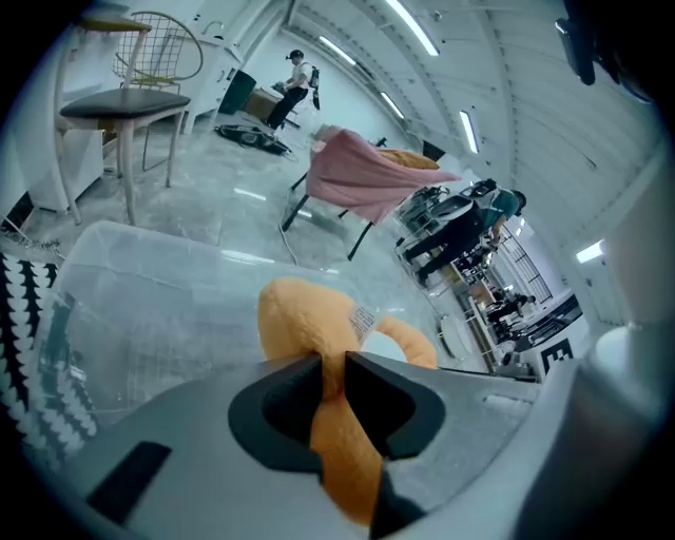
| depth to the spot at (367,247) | 155 cm |
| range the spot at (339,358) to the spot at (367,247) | 151 cm |
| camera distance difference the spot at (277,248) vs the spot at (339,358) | 69 cm |
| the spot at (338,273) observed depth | 100 cm |
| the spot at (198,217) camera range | 58 cm |
